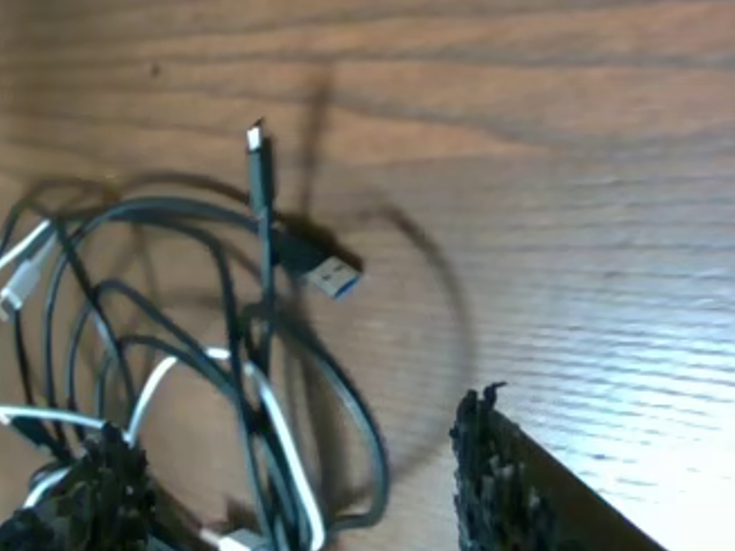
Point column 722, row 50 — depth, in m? 0.168 m
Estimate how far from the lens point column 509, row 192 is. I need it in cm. 20.4 cm
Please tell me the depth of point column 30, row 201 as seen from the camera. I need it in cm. 35.3 cm
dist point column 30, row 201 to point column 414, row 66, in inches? 9.2 in
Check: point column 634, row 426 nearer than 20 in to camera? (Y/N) Y
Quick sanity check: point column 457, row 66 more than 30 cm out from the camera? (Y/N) N
